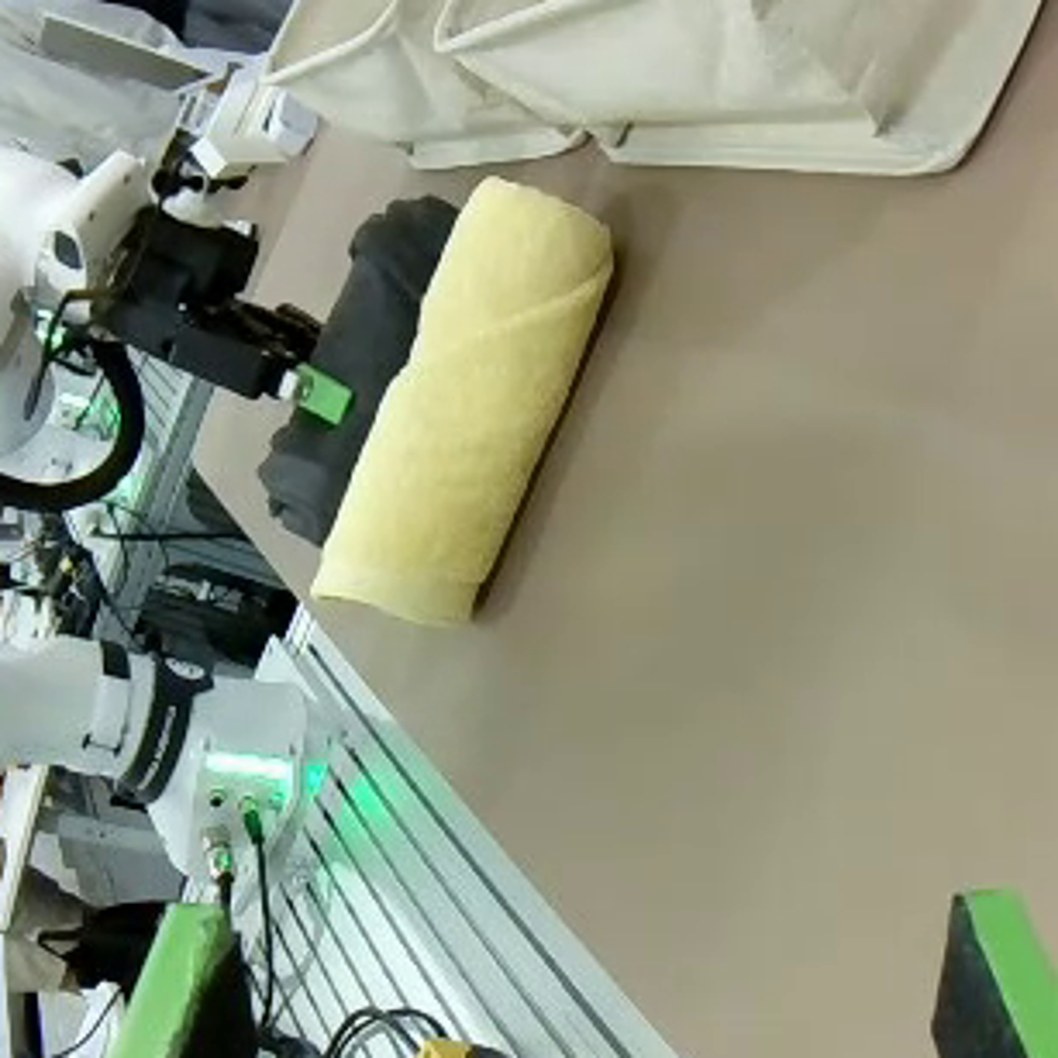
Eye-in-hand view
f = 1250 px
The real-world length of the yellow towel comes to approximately 20.7 centimetres.
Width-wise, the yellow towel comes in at 7.5 centimetres.
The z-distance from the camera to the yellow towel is 55.7 centimetres.
